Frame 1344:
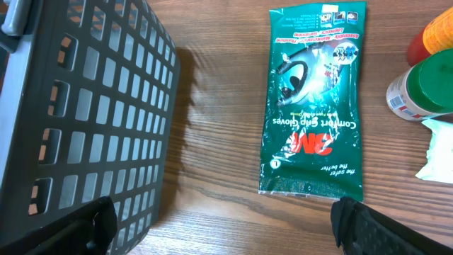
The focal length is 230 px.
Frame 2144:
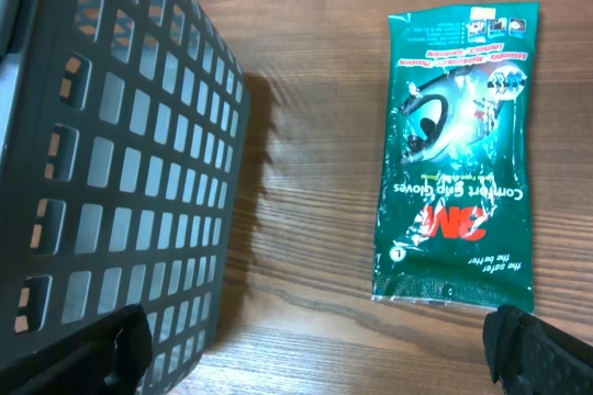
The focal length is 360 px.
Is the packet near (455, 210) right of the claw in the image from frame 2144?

yes

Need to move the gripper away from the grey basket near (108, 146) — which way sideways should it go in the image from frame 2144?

right

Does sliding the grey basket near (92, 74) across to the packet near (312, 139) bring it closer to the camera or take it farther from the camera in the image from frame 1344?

farther

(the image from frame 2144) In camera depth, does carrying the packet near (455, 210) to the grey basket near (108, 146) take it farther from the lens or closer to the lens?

closer

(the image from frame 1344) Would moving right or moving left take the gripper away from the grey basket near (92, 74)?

right

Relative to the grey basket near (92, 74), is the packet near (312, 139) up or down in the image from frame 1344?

down

